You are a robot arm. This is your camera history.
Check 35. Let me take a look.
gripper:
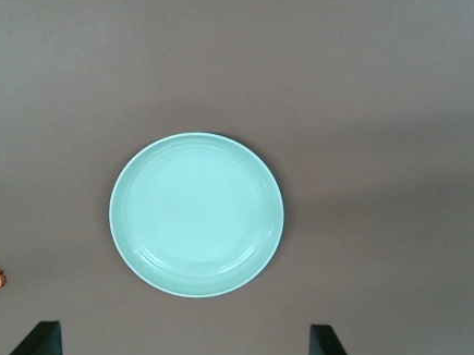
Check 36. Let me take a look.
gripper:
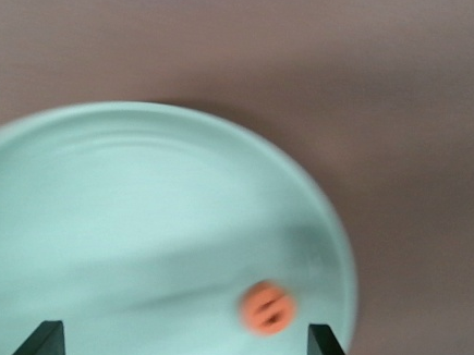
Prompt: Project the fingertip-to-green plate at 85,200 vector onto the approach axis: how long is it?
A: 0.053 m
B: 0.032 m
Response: B

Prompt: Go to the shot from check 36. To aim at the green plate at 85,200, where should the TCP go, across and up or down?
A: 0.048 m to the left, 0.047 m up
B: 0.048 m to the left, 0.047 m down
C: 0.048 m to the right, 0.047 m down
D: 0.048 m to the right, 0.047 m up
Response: A

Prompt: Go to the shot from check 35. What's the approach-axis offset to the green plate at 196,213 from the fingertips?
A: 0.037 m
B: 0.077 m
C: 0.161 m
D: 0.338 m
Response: D

